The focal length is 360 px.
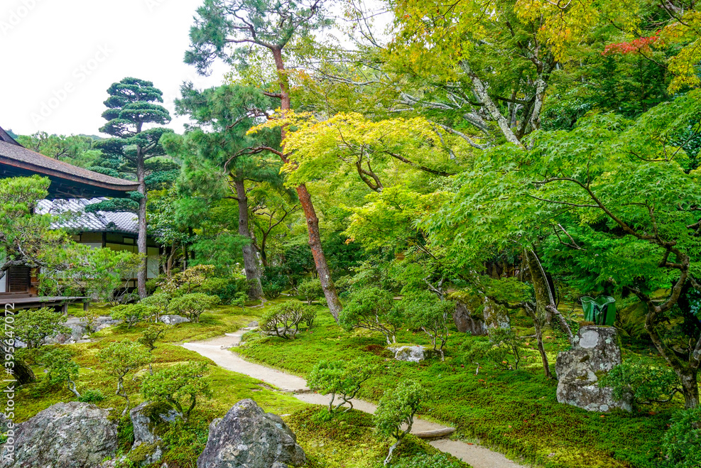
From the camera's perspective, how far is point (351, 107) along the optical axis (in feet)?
33.8

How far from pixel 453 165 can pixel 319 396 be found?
643cm

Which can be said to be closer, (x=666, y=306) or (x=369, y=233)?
(x=666, y=306)

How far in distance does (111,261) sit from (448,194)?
5.69 metres

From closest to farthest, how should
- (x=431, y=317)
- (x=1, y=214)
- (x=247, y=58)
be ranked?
(x=1, y=214)
(x=431, y=317)
(x=247, y=58)

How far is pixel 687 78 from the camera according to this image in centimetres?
539

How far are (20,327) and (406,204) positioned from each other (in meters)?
7.17

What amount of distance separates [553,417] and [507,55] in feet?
22.8

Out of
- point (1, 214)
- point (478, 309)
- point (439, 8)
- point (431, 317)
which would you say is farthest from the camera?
point (478, 309)

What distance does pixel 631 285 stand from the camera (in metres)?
6.86

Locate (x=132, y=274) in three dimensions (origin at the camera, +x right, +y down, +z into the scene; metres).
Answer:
(-10.08, 1.87, 16.81)

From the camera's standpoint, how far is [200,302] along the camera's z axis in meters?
12.0

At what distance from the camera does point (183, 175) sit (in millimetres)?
14755

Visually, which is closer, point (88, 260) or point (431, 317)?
point (88, 260)

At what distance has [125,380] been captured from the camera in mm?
6368

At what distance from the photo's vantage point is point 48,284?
5.94 meters

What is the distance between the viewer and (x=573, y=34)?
18.3 feet

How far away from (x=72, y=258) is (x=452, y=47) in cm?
675

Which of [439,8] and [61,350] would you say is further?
[61,350]

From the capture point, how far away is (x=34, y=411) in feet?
16.8

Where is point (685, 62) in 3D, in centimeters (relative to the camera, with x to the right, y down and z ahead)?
(456, -234, 499)

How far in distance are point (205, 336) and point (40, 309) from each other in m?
4.49

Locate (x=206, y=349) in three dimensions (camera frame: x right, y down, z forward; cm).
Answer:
(-376, 300, 948)
